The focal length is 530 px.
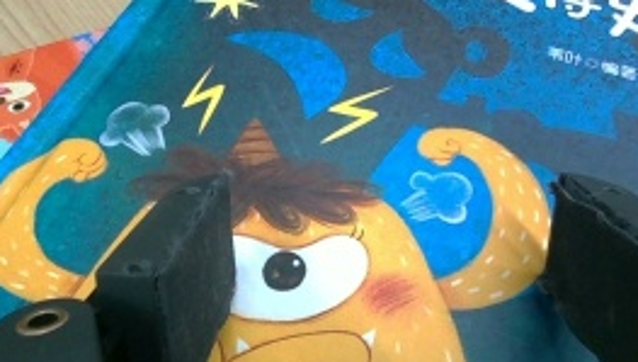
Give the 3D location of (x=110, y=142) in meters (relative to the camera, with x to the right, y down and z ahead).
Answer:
(-0.048, -0.009, 0.126)

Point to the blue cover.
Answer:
(513, 95)

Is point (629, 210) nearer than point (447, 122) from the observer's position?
Yes

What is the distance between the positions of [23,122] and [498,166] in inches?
4.71

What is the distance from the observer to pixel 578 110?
0.124 m

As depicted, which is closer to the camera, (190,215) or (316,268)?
(190,215)

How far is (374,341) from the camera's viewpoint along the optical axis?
99 millimetres

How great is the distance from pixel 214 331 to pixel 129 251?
21mm

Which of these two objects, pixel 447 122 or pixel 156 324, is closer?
pixel 156 324

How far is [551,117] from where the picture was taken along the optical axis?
0.403 ft

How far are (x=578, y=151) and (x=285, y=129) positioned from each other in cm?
6.8

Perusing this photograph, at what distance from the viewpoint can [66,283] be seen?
109 mm

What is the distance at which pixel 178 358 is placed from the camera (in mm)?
67

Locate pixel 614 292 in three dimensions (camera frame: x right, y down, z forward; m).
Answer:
(0.042, 0.016, 0.072)

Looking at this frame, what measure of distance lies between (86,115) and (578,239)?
11.2 centimetres

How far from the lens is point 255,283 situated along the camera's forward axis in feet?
0.348

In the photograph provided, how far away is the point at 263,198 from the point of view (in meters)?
0.116

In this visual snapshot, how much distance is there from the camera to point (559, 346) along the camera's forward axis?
0.097m
